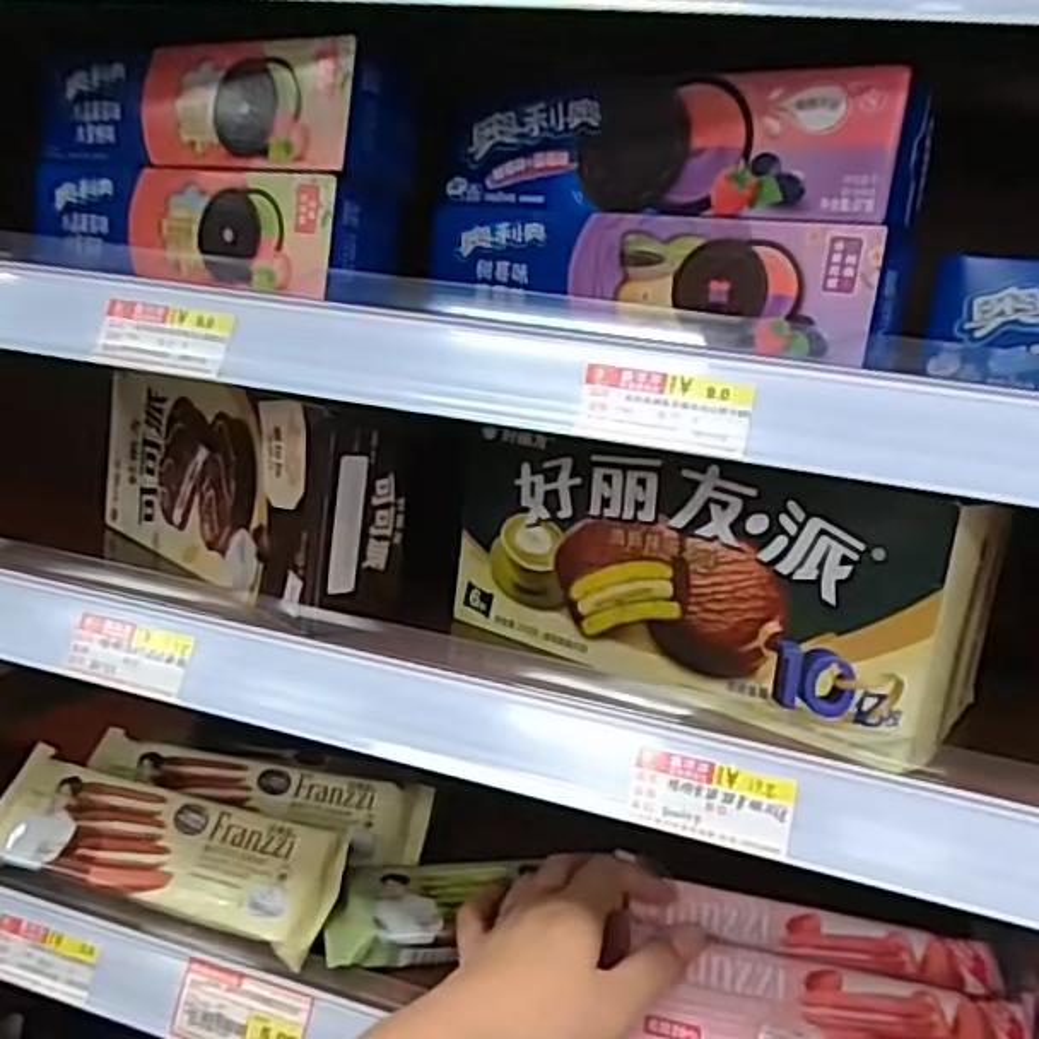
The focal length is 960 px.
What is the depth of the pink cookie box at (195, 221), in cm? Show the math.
Edge pixels: (35, 219), (398, 240)
Physical span ≈ 17.3 cm
Span in the image = √((398 − 35)² + (240 − 219)²) = 364 px
Depth = focal length × physical span ÷ span in the image = 960 × 17.3 ÷ 364 = 45.6 cm
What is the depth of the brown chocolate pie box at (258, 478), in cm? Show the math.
Edge pixels: (107, 469), (407, 521)
Physical span ≈ 16.3 cm
Span in the image = √((407 − 107)² + (521 − 469)²) = 304 px
Depth = focal length × physical span ÷ span in the image = 960 × 16.3 ÷ 304 = 51.5 cm
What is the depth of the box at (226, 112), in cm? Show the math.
Edge pixels: (48, 82), (412, 115)
Physical span ≈ 17.0 cm
Span in the image = √((412 − 48)² + (115 − 82)²) = 365 px
Depth = focal length × physical span ÷ span in the image = 960 × 17.0 ÷ 365 = 44.7 cm
